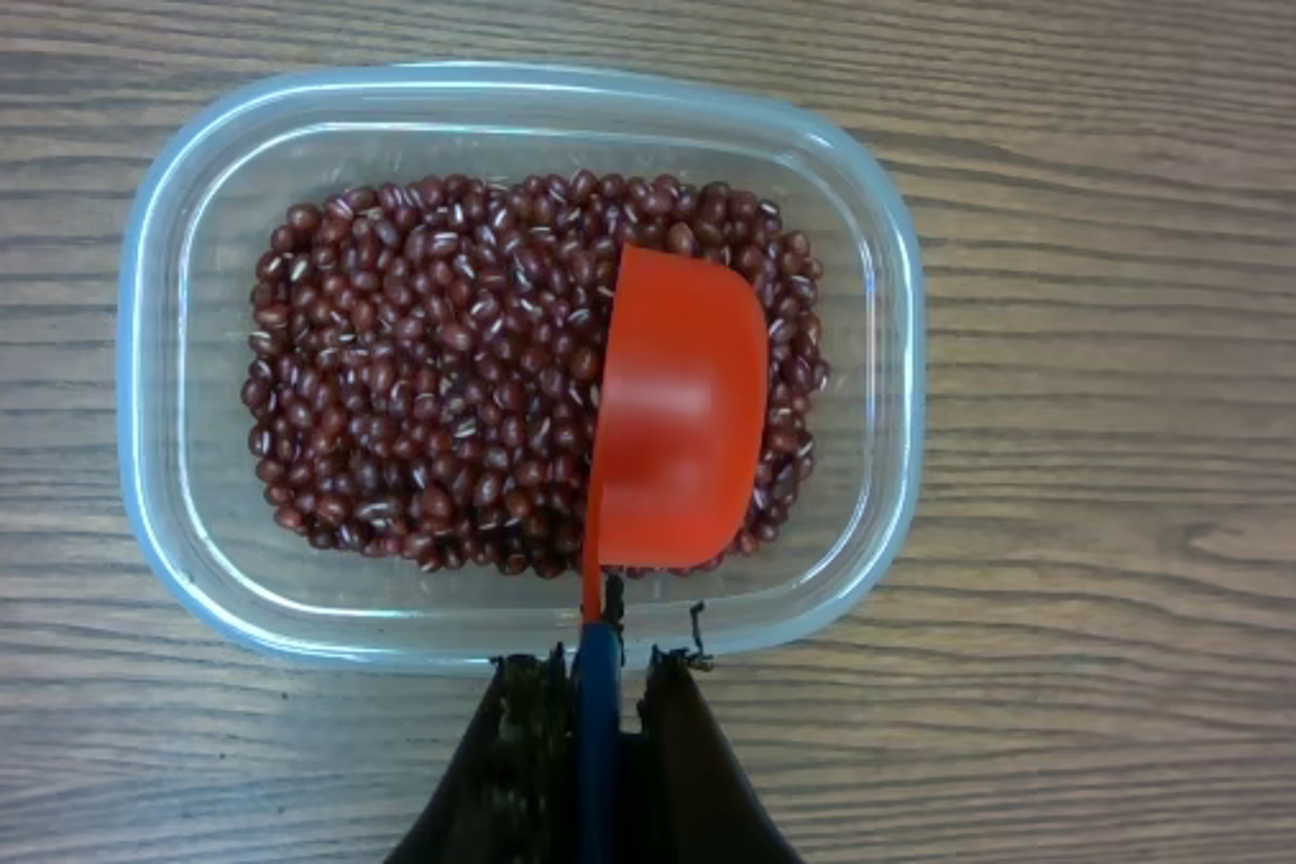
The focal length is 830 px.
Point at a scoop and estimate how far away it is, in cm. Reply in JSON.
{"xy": [688, 354], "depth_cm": 13.3}
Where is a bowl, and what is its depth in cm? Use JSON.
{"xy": [336, 126], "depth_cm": 16.1}
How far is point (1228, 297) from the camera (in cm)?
27.0
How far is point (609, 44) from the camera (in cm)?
23.6
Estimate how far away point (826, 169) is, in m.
0.17
